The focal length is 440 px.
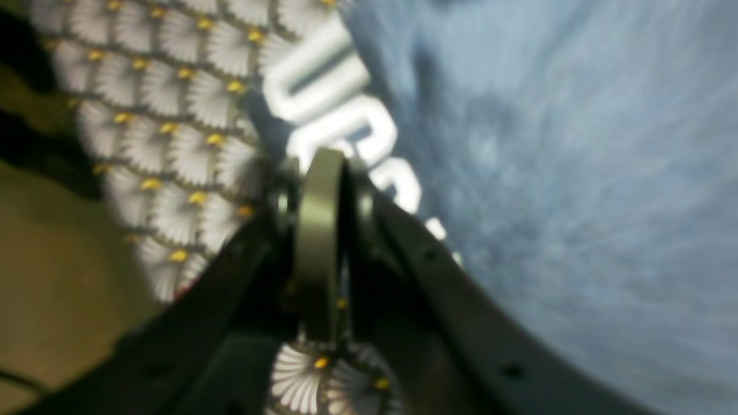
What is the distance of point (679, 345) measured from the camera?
0.179 meters

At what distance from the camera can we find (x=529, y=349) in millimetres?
64

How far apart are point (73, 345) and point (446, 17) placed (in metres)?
1.112

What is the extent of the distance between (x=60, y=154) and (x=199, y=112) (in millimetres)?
987

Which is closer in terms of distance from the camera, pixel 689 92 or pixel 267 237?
pixel 267 237

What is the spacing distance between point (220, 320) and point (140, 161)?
0.561 feet

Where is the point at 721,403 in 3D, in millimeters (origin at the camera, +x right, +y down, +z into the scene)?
(133, 74, 173)

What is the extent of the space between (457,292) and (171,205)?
167 millimetres

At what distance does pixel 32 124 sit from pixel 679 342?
4.043ft

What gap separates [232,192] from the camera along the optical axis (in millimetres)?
201

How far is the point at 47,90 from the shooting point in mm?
995

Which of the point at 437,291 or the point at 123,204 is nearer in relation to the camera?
the point at 437,291

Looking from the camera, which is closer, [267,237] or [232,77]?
[267,237]

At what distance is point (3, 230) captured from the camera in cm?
101.5

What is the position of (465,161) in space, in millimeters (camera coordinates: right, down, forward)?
(41, -20, 197)

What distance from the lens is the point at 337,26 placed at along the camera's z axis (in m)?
0.212

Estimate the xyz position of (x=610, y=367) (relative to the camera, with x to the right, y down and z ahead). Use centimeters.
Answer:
(9.5, 6.4, 18.0)

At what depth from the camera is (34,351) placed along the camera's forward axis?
96.0cm

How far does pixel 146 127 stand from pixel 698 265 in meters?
0.249

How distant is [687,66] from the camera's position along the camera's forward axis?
0.641 ft

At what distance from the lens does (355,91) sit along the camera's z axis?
0.669 ft
